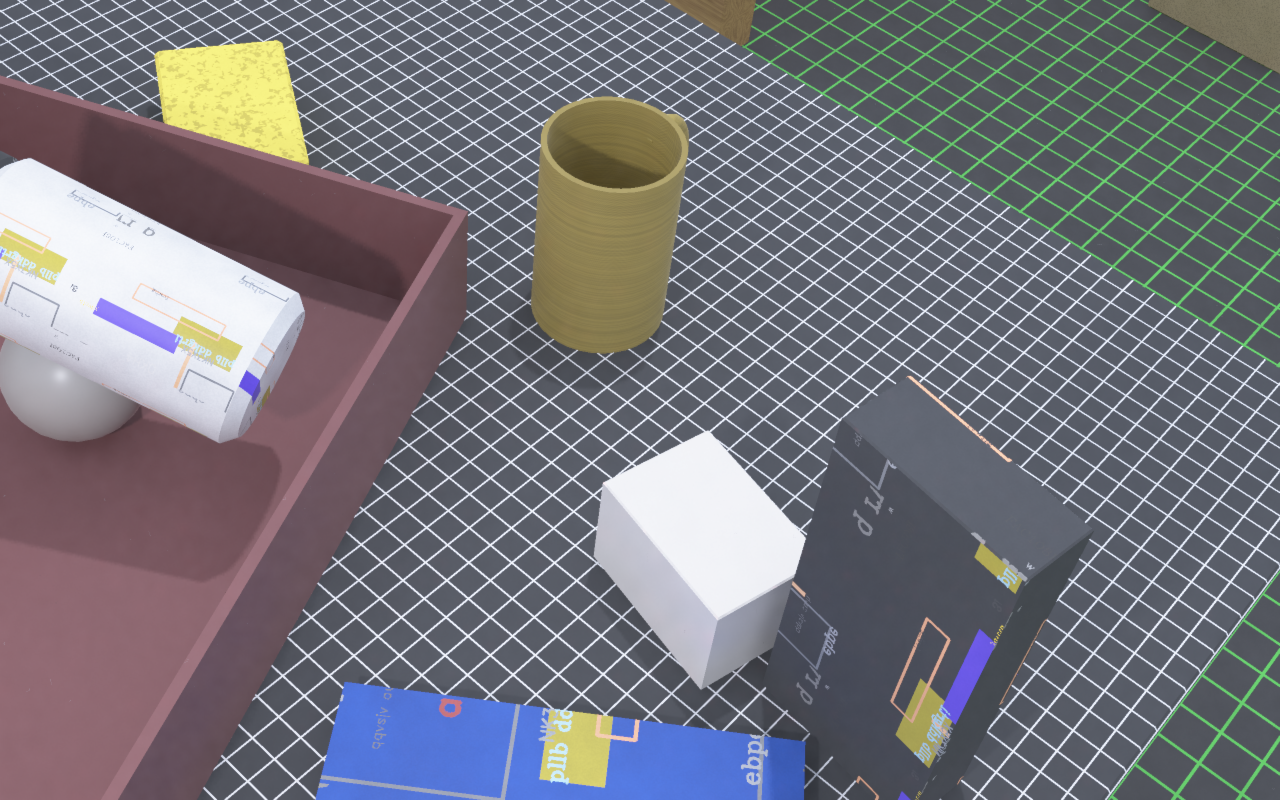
**Question:** the camera and the mug at column 603, row 228 more than 50 cm apart? Answer in JSON.
**Answer:** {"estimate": true}

**Question:** the camera and the spot at column 54, row 185 more than 160 cm apart? Answer in JSON.
**Answer:** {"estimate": false}

**Question:** the camera and the spot at column 70, row 798 more than 94 cm apart? Answer in JSON.
**Answer:** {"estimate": false}

**Question:** the camera and the spot at column 709, row 119 more than 44 cm apart? Answer in JSON.
**Answer:** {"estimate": true}

